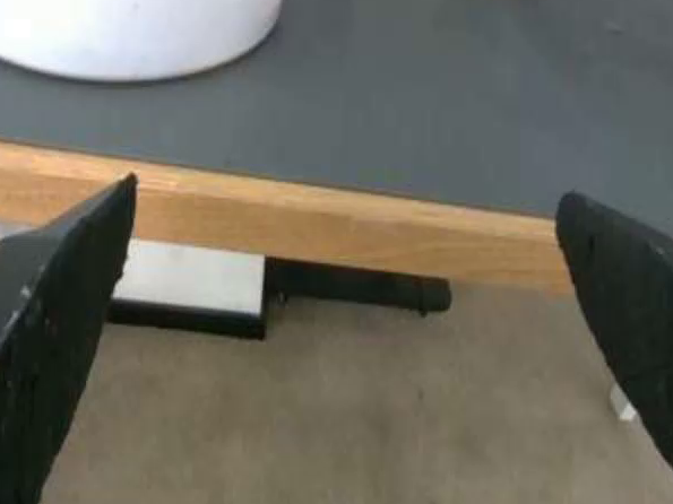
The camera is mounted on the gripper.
Query: How far from the camera would you say the spot at <388, 306> is?
Result: It's 138 cm away.
Query: How far from the camera would you say the spot at <193, 476> is?
Result: It's 102 cm away.
Query: How far from the camera would you say the spot at <223, 367> is?
Result: It's 118 cm away.
